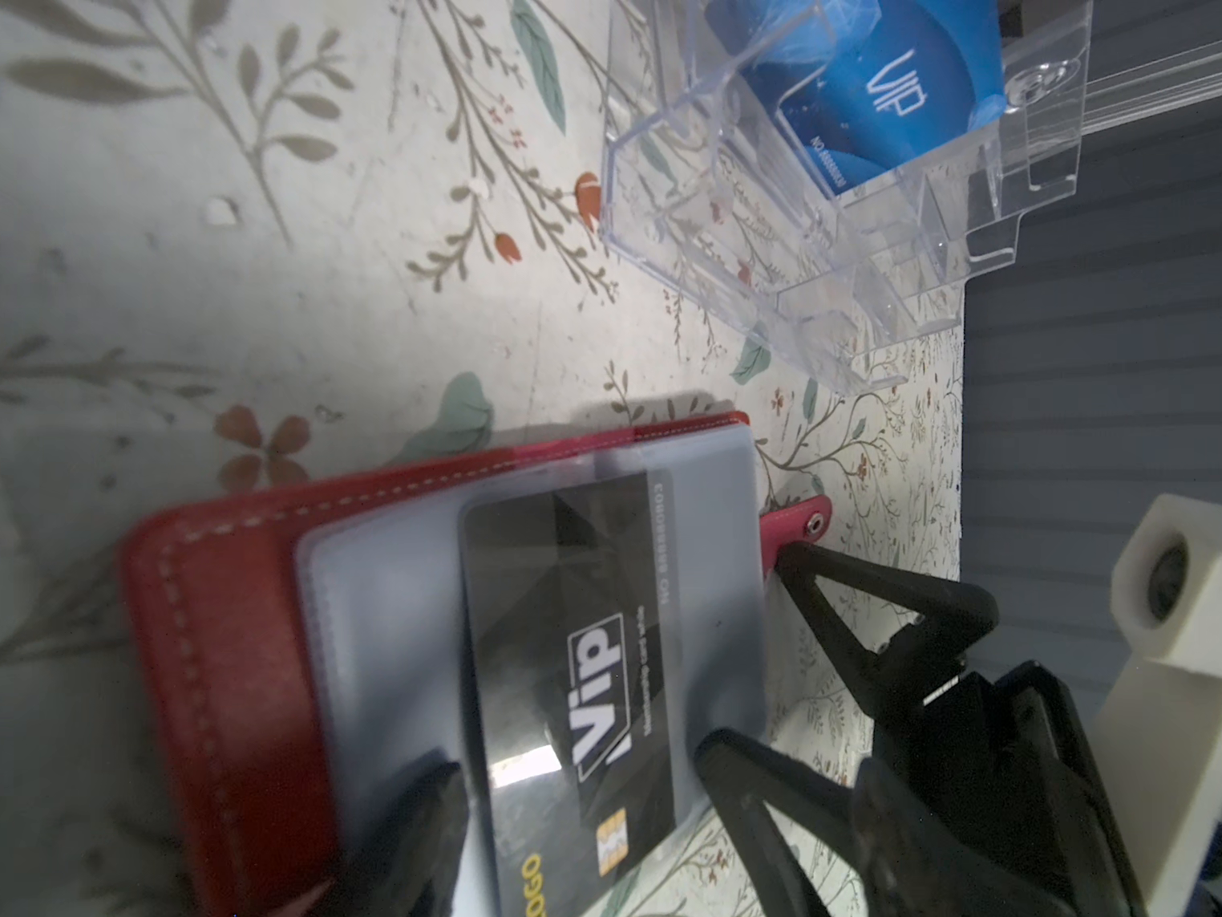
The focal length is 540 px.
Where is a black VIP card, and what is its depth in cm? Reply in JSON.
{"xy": [561, 549], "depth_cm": 10.6}
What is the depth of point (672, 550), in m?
0.132
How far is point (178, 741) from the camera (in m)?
0.064
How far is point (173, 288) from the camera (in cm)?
6.8
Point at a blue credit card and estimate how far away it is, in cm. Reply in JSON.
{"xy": [882, 88], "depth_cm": 14.5}
